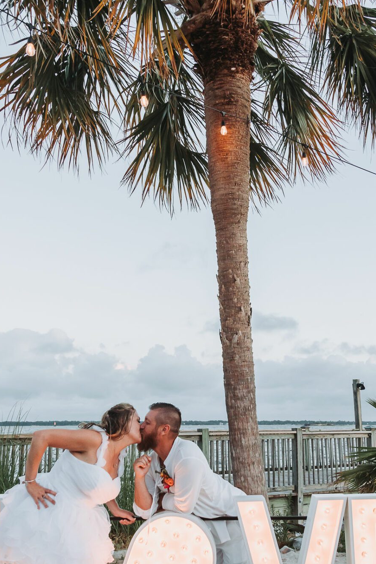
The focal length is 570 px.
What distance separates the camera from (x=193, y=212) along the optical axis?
27.0 ft

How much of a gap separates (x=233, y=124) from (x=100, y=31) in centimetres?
145

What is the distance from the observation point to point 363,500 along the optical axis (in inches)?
127

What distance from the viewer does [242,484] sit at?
5.00 meters

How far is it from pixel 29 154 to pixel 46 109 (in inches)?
35.1

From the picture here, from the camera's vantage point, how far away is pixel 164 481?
3.43 meters

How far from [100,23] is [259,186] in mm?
3270

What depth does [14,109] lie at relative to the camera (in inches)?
251

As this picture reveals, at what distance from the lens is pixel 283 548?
6622 mm

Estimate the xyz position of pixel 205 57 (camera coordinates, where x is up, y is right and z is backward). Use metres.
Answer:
(2.23, 0.18, -5.76)

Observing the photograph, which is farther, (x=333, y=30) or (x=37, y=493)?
(x=333, y=30)

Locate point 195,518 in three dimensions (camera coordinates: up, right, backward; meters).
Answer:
(-1.39, 0.05, -3.28)

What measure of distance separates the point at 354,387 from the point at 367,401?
18.8 ft

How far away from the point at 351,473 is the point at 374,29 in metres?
4.96

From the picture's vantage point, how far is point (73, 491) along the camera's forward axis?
3114 millimetres

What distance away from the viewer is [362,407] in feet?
42.7

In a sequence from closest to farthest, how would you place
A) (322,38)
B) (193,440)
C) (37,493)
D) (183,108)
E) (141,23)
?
(37,493) → (141,23) → (322,38) → (183,108) → (193,440)

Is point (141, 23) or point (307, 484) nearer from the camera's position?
point (141, 23)

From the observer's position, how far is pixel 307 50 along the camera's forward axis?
6.72 meters

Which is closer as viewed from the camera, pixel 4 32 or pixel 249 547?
pixel 249 547

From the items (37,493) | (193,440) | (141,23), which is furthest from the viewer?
(193,440)

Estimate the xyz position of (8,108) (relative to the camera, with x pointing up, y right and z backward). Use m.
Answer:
(1.87, -1.93, -6.37)

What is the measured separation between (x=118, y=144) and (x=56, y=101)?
48.6 inches
